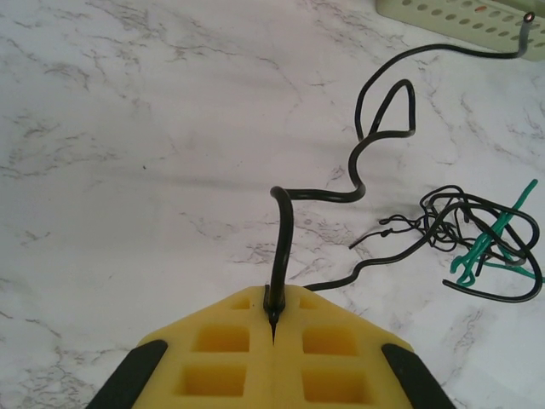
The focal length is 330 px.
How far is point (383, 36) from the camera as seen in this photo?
11.14 inches

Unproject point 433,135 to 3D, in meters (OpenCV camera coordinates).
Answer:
(0.139, -0.059, 0.281)

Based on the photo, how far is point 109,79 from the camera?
0.690ft

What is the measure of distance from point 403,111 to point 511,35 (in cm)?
13.0

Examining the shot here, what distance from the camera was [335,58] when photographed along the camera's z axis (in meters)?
0.264

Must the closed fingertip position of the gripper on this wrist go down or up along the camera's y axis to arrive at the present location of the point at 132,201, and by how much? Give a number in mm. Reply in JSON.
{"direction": "up", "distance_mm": 31}

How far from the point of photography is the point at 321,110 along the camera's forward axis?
25.2cm

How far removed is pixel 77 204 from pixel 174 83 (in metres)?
0.099

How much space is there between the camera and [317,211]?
0.780ft

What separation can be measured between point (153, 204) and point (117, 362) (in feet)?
0.303

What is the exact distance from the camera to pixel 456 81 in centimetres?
30.0

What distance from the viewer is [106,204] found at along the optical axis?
198 mm

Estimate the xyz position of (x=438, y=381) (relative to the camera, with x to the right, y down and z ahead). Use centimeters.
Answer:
(12.5, 13.2, 24.4)

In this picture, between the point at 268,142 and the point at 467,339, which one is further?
the point at 467,339

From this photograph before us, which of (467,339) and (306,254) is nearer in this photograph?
(306,254)

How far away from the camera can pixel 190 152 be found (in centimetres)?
21.8

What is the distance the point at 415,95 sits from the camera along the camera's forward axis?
0.282 metres

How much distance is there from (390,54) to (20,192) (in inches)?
11.36

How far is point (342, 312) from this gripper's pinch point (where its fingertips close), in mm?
25

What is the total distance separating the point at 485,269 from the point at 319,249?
151 mm

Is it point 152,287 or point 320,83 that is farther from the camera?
point 320,83

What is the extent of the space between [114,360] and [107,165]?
0.372 feet

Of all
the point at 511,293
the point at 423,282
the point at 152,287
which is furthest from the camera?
the point at 511,293

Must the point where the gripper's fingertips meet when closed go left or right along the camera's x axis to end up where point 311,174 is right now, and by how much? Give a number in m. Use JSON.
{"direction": "right", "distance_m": 0.028}

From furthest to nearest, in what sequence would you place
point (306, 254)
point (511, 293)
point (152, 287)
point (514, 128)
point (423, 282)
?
1. point (514, 128)
2. point (511, 293)
3. point (423, 282)
4. point (306, 254)
5. point (152, 287)

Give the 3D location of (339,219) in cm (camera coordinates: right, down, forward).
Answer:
(5.0, 1.1, 24.2)

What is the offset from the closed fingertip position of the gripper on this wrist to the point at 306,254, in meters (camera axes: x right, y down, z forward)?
(0.023, 0.005, 0.135)
